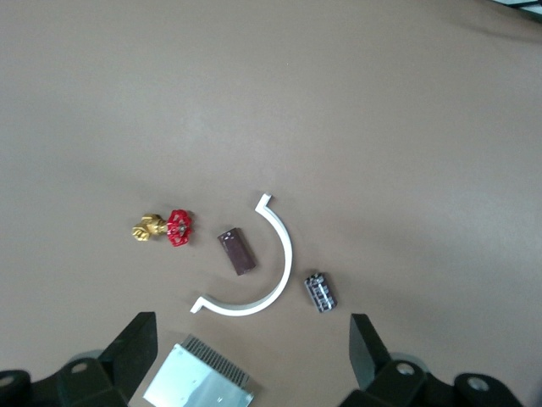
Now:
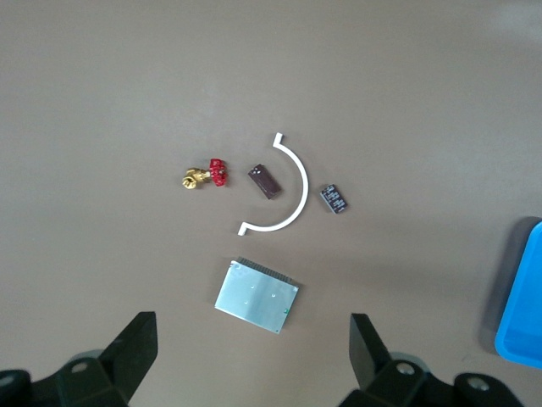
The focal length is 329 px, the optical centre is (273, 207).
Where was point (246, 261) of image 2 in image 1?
[196, 344]
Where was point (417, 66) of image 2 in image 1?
[463, 144]
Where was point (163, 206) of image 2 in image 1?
[106, 251]
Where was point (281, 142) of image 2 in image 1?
[268, 205]
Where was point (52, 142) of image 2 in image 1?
out of view
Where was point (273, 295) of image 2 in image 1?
[219, 399]
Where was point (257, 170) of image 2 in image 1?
[231, 236]
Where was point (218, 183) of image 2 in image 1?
[177, 243]
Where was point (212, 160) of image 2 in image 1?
[174, 213]
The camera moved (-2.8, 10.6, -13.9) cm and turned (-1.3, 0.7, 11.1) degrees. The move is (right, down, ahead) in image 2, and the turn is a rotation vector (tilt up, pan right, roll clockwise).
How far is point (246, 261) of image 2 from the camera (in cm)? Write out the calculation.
Same point in image 1: (196, 344)
Lens distortion: small
With the camera's turn undone = (196, 344) rotated by (1.3, -0.7, -11.1) degrees = (219, 348)
Parallax in y = 348 − 261 = 87 px
Pixels from centre = 348 − 207 = 141 px
Depth = (focal length × move down − pixels from centre × move ahead) ÷ parallax = (329 × 10.6 − 141 × (-13.9)) ÷ 87 = (3487.4 − (-1959.9)) ÷ 87 = 5447.3 ÷ 87 = 62.6 cm
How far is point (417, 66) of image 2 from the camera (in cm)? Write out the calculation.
Same point in image 1: (463, 144)
Lens distortion: small
With the camera's turn undone = (463, 144) rotated by (1.3, -0.7, -11.1) degrees = (442, 102)
Parallax in y = 102 − 66 = 36 px
Pixels from centre = 102 − 207 = -105 px
Depth = (focal length × move down − pixels from centre × move ahead) ÷ parallax = (329 × 10.6 − (-105) × (-13.9)) ÷ 36 = (3487.4 − 1459.5) ÷ 36 = 2027.9 ÷ 36 = 56.3 cm
